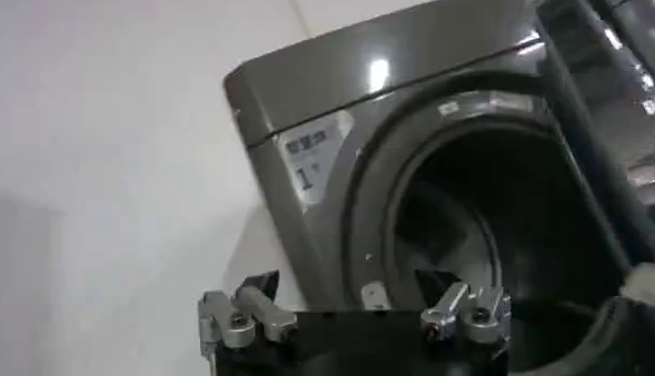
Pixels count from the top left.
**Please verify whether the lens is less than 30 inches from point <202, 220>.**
Nope

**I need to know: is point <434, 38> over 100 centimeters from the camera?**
Nope

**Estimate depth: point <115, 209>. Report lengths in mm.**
1304 millimeters

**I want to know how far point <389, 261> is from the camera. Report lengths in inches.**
21.4 inches

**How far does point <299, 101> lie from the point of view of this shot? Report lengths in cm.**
57.9 centimeters

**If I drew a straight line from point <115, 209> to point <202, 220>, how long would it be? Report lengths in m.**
0.306 meters

